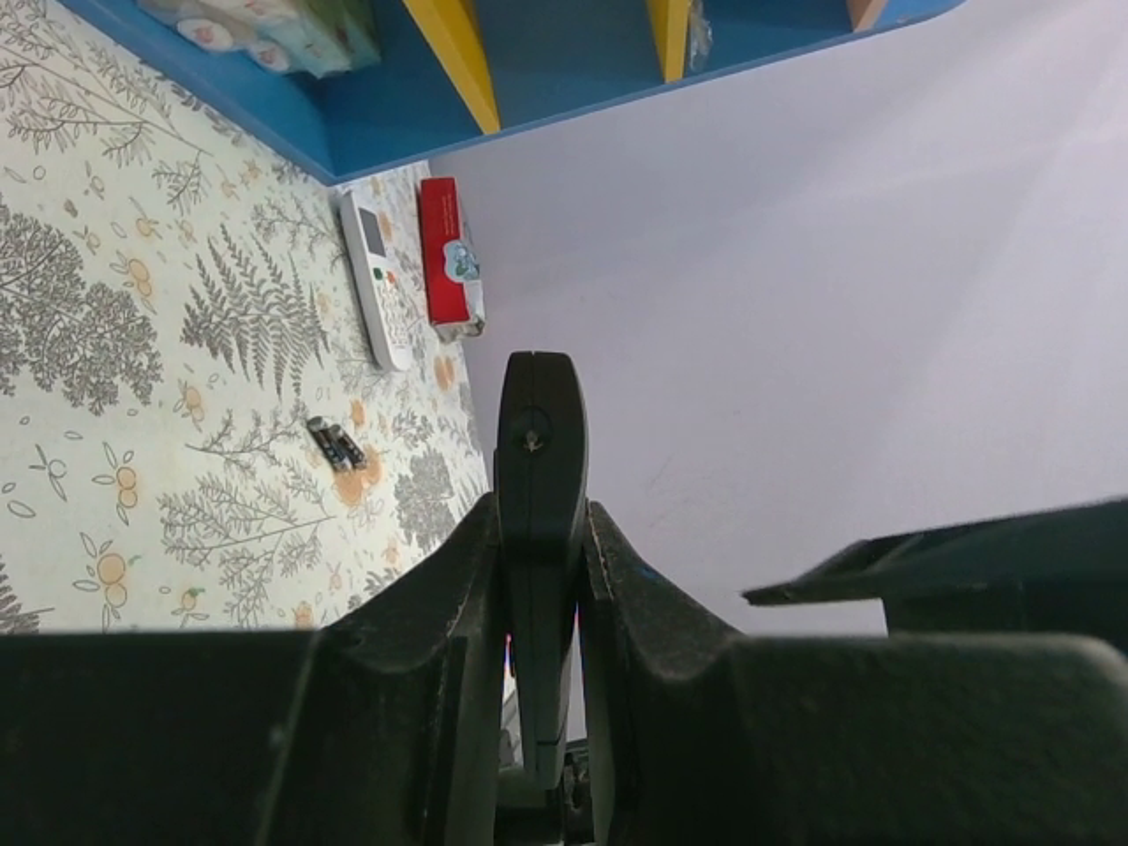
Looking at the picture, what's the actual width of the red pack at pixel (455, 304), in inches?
~2.2 inches
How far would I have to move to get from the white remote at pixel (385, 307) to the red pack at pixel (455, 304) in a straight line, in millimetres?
~207 millimetres
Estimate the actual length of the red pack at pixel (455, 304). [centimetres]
~18.3 centimetres
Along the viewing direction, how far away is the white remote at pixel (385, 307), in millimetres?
~537 millimetres
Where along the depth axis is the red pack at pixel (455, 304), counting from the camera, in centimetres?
~73.8 centimetres
